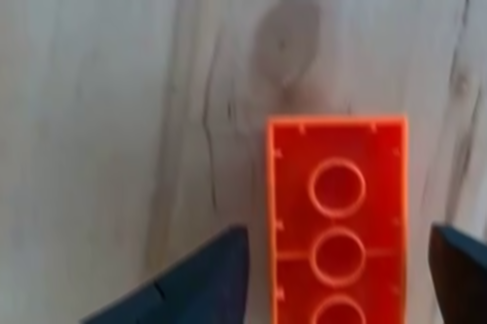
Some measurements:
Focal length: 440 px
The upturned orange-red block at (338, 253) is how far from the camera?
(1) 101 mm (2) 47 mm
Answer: (1) 101 mm
